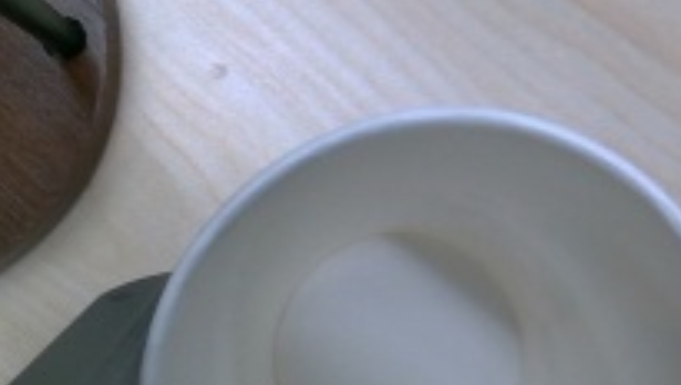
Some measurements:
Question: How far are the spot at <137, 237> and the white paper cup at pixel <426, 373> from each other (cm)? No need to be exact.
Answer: 7 cm.

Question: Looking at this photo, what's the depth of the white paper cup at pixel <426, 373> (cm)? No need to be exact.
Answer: 15 cm.

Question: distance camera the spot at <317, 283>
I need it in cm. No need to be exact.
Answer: 16 cm.

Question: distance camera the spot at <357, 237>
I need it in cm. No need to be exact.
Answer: 15 cm.

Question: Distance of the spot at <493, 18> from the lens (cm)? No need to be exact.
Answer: 16 cm.

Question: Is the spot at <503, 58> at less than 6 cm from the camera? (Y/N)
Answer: N.

